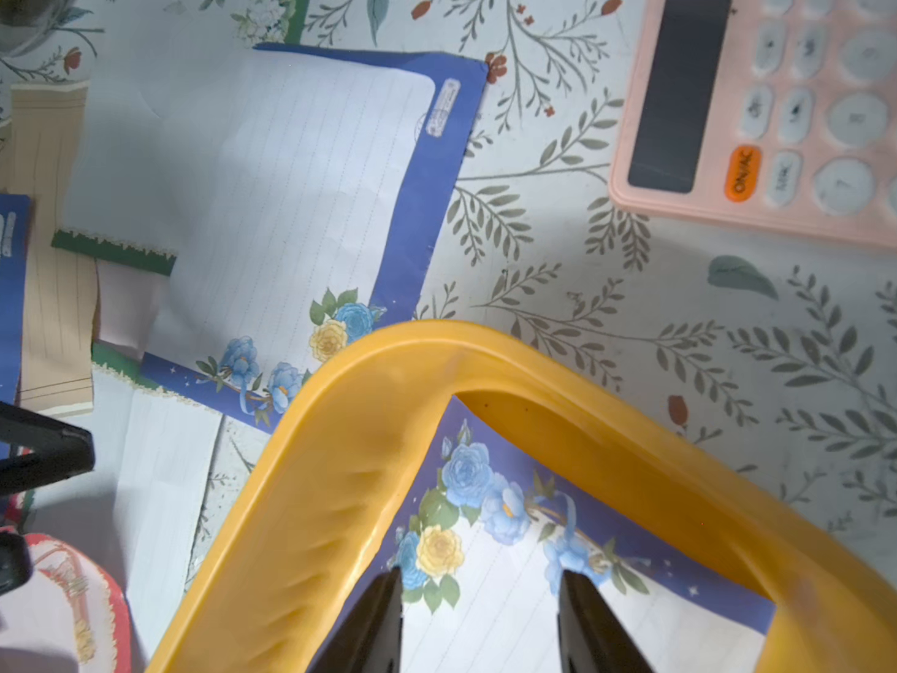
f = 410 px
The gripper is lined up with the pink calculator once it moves 0.116 m right and 0.092 m up.
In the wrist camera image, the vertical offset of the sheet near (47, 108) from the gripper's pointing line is 0.104 m up.
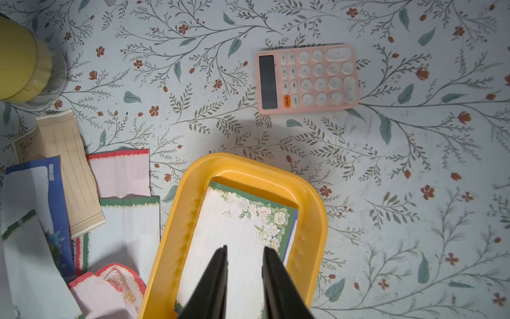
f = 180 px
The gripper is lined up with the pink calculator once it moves 0.080 m right and 0.067 m up.
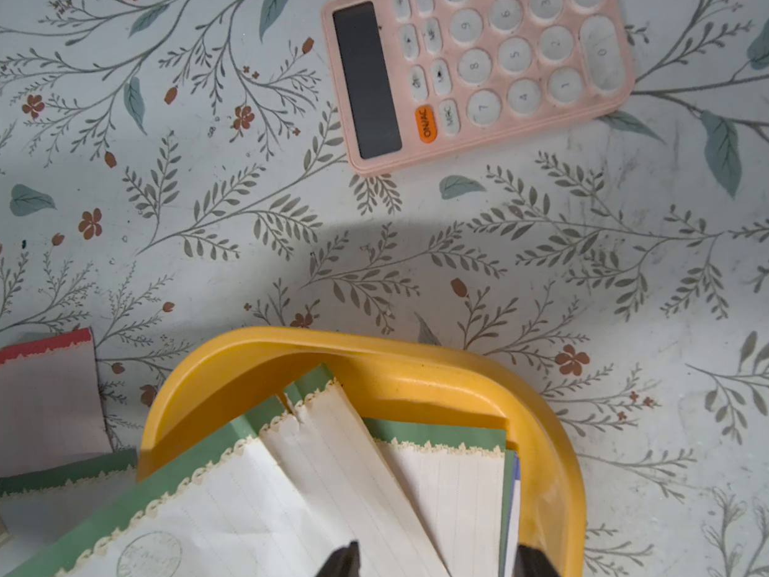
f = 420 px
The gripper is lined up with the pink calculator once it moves 0.013 m right and 0.109 m up.
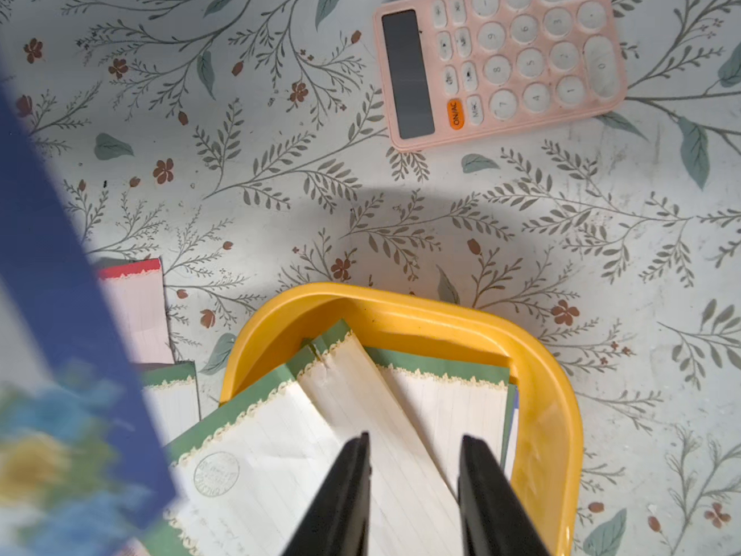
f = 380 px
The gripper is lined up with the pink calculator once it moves 0.044 m right and 0.079 m up.
